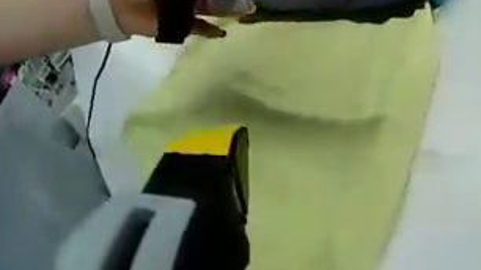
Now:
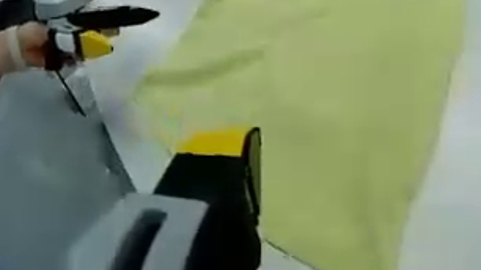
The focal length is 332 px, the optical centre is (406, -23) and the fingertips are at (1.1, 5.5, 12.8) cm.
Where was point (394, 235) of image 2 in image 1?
out of view
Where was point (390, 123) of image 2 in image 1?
[359, 175]
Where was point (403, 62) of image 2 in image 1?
[372, 111]
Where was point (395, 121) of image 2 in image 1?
[364, 174]
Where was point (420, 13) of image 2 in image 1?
[393, 55]
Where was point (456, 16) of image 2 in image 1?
[430, 57]
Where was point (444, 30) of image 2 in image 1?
[417, 73]
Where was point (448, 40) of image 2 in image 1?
[422, 83]
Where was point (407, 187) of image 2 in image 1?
[376, 241]
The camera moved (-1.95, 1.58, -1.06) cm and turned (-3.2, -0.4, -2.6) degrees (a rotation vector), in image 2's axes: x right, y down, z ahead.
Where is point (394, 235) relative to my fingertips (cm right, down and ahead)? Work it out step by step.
Match in image 1: out of view, so can't triangulate
Estimated depth ≈ 11.7 cm
Right of the camera ≈ -0.6 cm
Down from the camera ≈ 11.7 cm
Offset = (right, down, depth) - fingertips = (-0.6, 11.7, 11.7) - (1.1, 5.5, 12.8) = (-1.7, 6.2, -1.1) cm
Is that point where the fingertips would close? no
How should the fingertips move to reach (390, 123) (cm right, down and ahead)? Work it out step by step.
Match in image 1: (359, 175)
Lens distortion: too large to triangulate
Estimated depth ≈ 16.9 cm
Right of the camera ≈ -0.9 cm
Down from the camera ≈ 8.0 cm
Offset = (right, down, depth) - fingertips = (-0.9, 8.0, 16.9) - (1.1, 5.5, 12.8) = (-2.0, 2.5, 4.1) cm
Is that point where the fingertips would close? no
